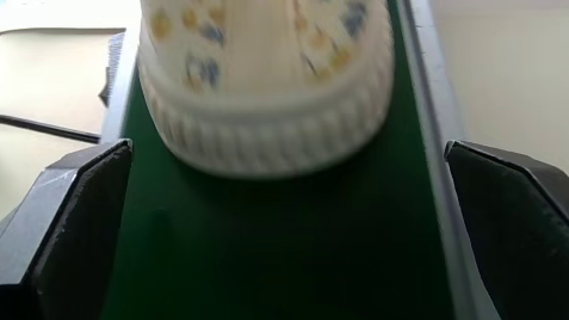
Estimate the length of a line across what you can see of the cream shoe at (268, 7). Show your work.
True size: about 5.7 cm
Edge pixels: (142, 14), (383, 1)
Size in pixels = sqrt((383 - 142)^2 + (14 - 1)^2) = 241 px
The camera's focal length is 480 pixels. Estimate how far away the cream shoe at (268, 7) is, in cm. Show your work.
Distance = focal length * true size / size in pixels = 480 * 5.7 / 241 = 11.4 cm
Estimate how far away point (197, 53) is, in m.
0.107
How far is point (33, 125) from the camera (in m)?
0.218
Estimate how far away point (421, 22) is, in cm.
12.5
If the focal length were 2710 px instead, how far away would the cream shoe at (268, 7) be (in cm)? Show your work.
Distance = focal length * true size / size in pixels = 2710 * 5.7 / 241 = 64.1 cm
